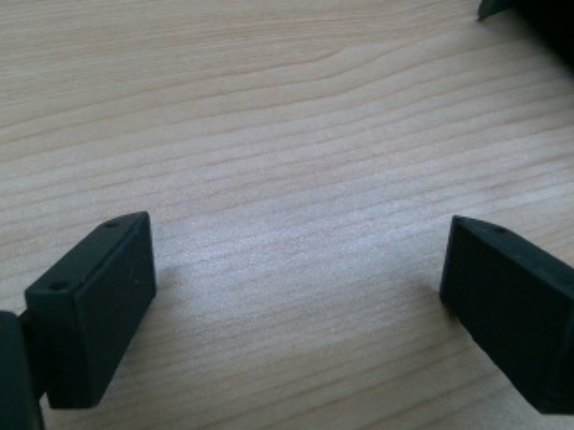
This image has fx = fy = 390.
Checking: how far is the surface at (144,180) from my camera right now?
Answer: Roughly 121mm
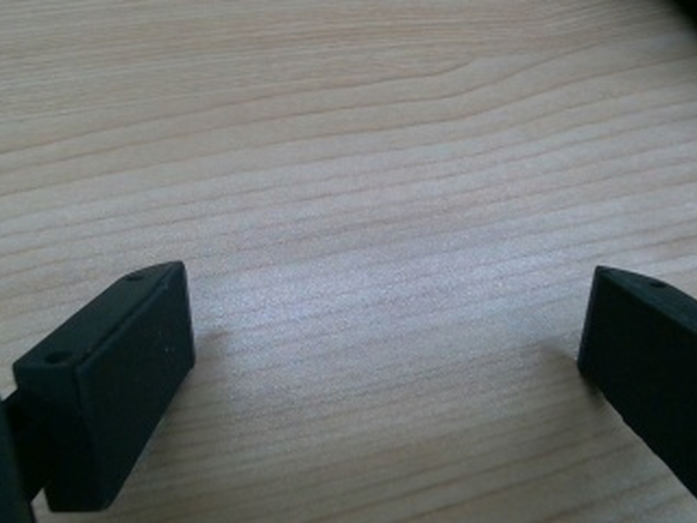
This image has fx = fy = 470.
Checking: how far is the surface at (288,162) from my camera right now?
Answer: Roughly 129mm
